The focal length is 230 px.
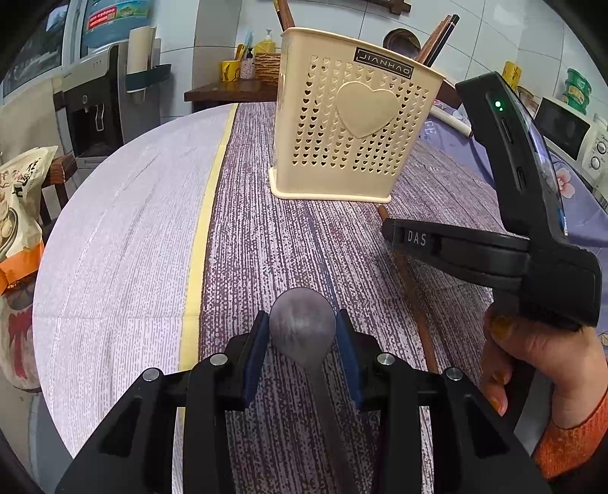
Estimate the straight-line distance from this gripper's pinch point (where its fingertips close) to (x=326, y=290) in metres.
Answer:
0.032

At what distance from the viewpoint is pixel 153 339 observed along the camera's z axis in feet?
0.362

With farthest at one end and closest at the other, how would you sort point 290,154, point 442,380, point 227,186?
point 227,186
point 290,154
point 442,380

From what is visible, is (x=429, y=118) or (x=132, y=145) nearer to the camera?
(x=132, y=145)

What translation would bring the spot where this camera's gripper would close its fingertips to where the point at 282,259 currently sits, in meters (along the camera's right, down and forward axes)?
(-0.015, -0.032, 0.037)

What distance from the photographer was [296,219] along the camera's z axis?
19.9 centimetres

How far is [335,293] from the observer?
0.155 meters

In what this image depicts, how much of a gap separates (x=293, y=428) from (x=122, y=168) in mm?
333

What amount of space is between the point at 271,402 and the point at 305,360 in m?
0.030

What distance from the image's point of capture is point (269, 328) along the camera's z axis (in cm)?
12.1

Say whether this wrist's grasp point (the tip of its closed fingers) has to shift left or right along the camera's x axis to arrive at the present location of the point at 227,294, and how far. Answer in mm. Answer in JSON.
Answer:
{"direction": "left", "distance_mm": 48}

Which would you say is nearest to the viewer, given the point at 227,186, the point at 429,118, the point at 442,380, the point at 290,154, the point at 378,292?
the point at 442,380

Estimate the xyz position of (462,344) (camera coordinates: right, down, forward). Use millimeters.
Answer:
(120, 68, 138)

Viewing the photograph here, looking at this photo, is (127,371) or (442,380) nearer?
(442,380)

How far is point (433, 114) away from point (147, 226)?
84.8cm

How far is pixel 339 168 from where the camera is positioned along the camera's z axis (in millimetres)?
203

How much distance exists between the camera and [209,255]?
0.520 feet

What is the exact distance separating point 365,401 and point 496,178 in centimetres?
10.2

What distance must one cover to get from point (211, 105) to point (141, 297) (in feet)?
2.630

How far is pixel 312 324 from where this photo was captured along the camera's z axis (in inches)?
4.52

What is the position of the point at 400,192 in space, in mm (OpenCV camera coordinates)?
(121, -79, 268)

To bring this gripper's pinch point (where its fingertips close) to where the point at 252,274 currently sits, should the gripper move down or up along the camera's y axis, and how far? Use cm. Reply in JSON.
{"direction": "up", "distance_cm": 2.2}

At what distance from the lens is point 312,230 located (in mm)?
193

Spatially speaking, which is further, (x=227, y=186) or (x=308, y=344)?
(x=227, y=186)

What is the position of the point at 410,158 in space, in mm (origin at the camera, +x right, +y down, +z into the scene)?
(196, -178, 369)

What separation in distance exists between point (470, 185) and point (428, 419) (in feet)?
1.442

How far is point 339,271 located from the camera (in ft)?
0.552
